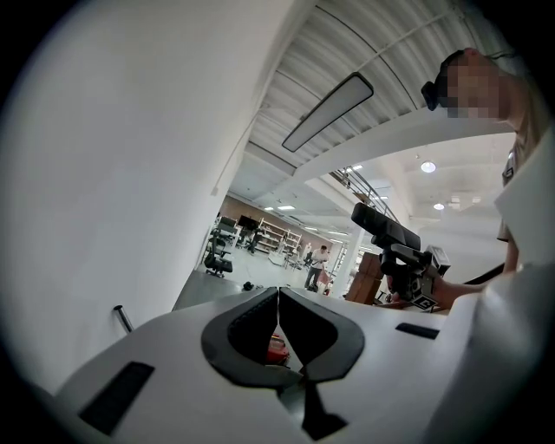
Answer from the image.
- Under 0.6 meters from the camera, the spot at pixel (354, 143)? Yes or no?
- no
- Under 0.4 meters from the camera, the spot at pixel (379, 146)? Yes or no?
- no
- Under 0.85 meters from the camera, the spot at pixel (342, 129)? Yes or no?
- no
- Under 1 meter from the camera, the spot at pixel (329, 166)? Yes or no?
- no
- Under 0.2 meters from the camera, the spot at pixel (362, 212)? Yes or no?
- no
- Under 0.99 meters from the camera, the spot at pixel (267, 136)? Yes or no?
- no
